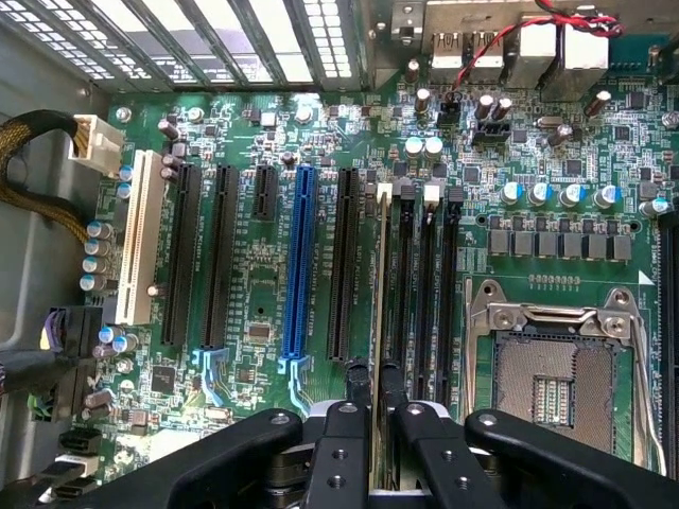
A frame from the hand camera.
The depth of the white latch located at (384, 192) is 18.6 centimeters.
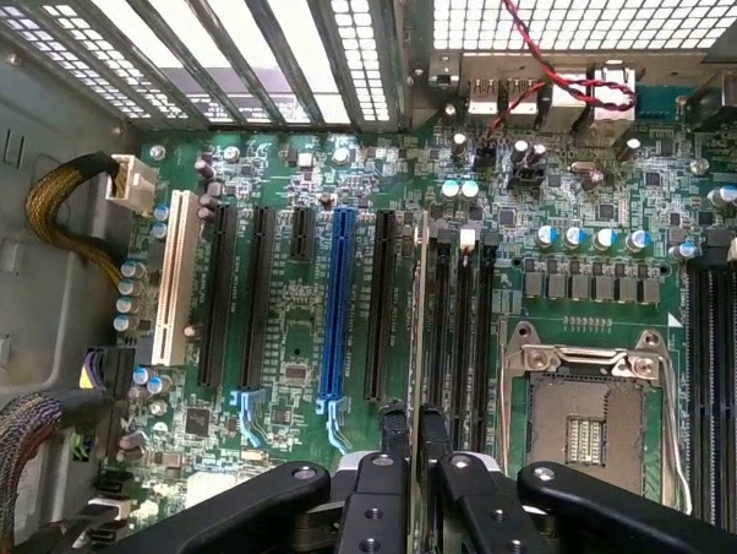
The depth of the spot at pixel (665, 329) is 21.4 centimeters.
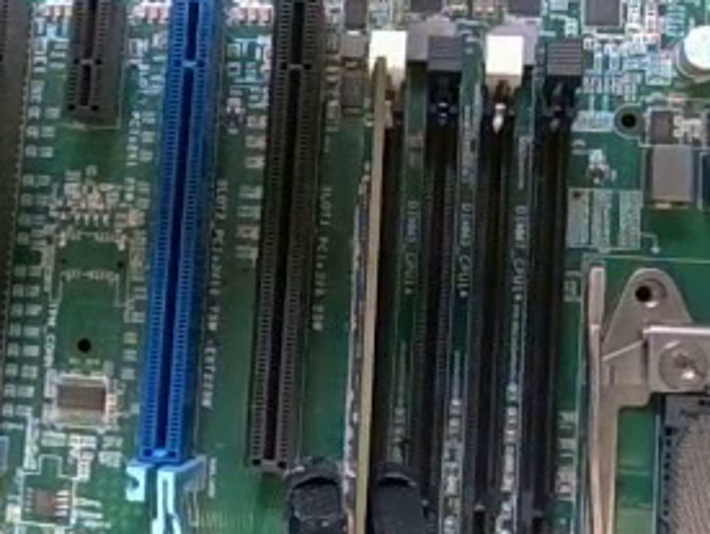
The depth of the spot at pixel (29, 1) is 20.2 centimeters.
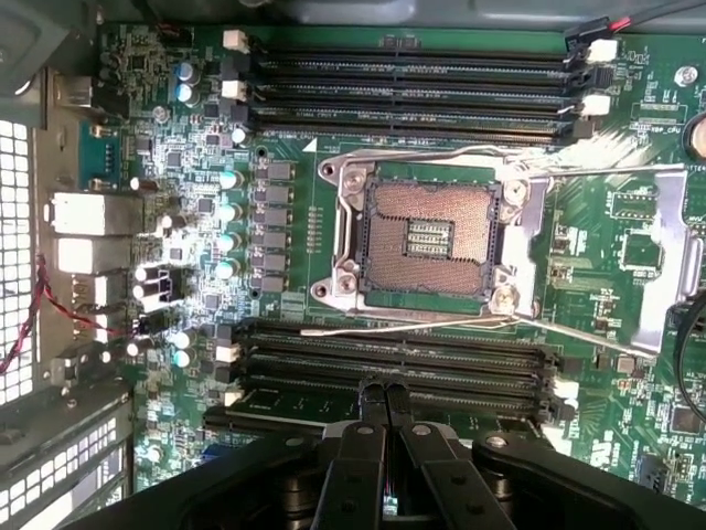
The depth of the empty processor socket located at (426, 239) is 19.4 centimeters.
